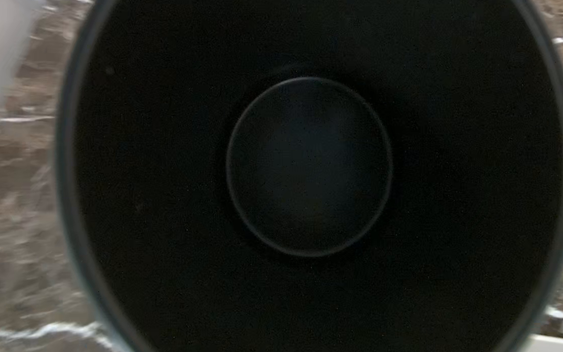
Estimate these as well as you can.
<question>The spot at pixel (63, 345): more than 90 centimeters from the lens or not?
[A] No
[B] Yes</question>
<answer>A</answer>
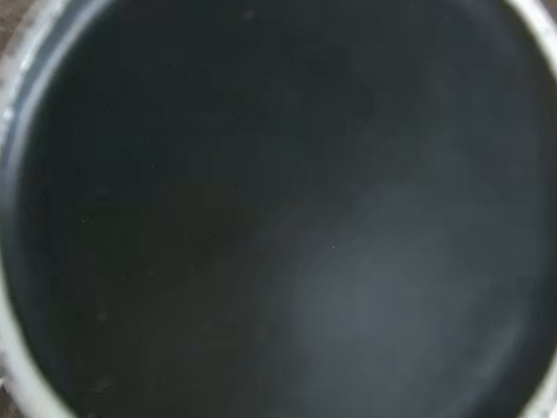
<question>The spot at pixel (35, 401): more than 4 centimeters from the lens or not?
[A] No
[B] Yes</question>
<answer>B</answer>
